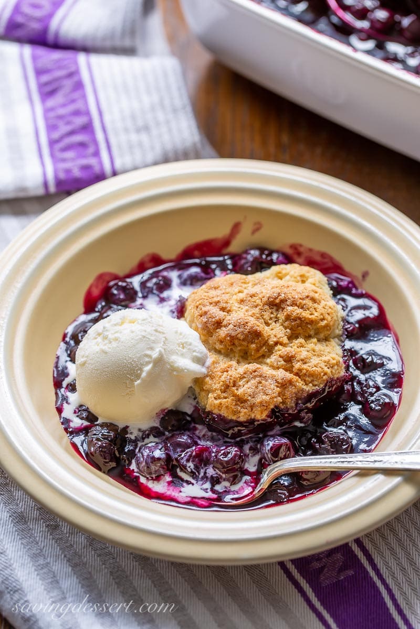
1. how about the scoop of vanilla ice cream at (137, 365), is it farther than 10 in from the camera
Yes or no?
Yes
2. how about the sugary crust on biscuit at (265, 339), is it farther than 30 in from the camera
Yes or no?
No
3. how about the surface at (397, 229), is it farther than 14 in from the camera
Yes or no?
Yes
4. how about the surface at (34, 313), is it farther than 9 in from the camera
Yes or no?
Yes
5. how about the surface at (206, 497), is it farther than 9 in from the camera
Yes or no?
Yes
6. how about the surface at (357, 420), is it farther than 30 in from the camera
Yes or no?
No
